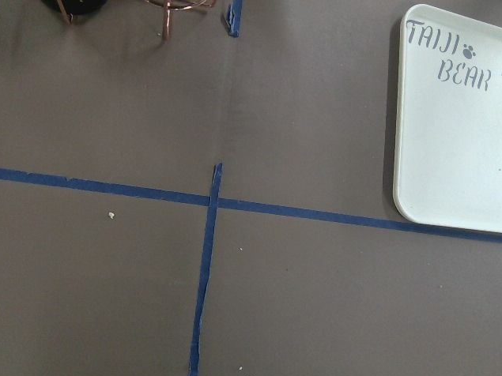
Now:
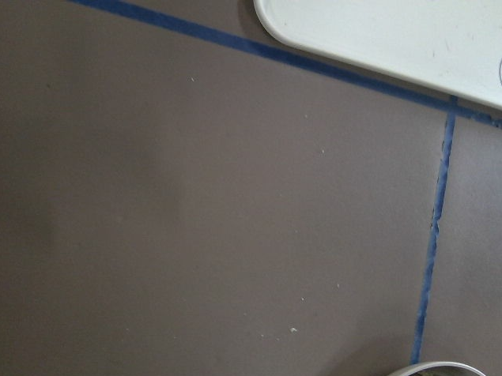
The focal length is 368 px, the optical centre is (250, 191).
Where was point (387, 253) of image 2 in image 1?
[486, 350]
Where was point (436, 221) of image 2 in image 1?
out of view
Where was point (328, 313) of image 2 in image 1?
out of view
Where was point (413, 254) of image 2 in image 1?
out of view
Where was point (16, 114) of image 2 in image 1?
[271, 288]
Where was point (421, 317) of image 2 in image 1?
out of view
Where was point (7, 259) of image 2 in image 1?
out of view
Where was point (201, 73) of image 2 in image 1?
[365, 246]
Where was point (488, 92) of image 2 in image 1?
out of view
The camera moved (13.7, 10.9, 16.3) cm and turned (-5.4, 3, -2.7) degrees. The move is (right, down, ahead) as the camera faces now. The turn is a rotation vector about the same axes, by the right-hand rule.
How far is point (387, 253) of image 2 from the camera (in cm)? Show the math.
Same point in image 1: (486, 350)
Lens distortion: small
With the camera's turn undone = (486, 350) rotated by (5.4, -3, 2.7) degrees = (446, 316)
Shift in y = 316 - 253 = 63 px
Pixels from centre = 316 - 191 = 125 px
Depth = (focal length * move down - pixels from centre * move ahead) / shift = (368 * 10.9 - 125 * 16.3) / 63 = (4011.2 - 2037.5) / 63 = 1973.7 / 63 = 31.3 cm
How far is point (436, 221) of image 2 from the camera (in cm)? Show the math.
Same point in image 1: out of view, so can't triangulate
Depth ≈ 32.1 cm
